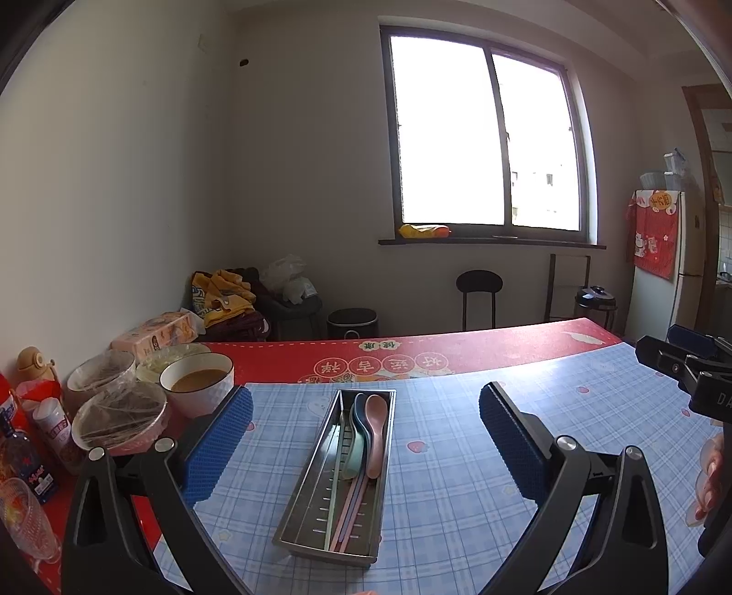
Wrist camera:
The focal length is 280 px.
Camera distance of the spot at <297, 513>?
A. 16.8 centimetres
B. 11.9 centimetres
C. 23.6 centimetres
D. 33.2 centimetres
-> C
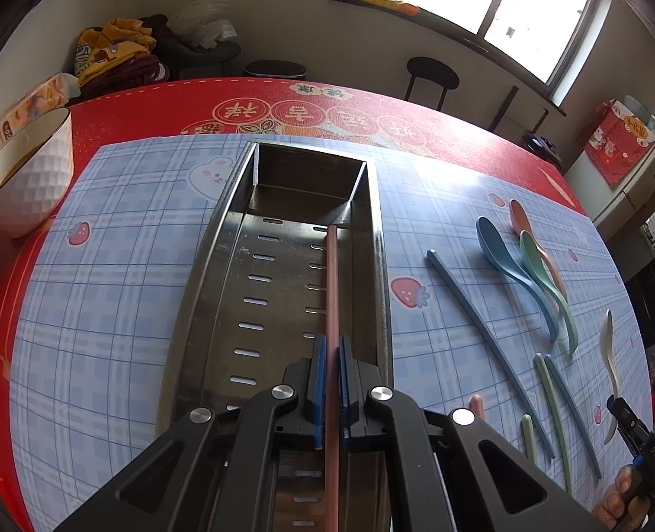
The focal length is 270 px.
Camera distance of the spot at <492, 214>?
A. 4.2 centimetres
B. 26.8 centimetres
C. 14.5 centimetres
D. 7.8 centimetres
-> B
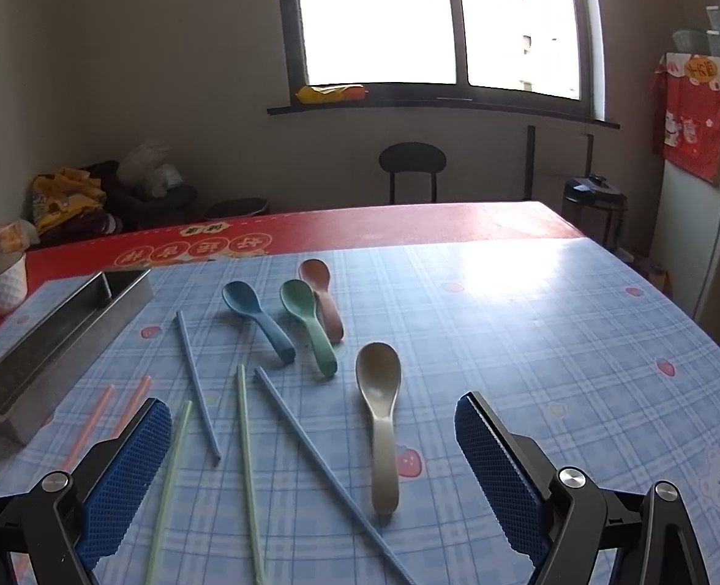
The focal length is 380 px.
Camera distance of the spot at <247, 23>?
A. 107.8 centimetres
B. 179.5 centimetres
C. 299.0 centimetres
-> A
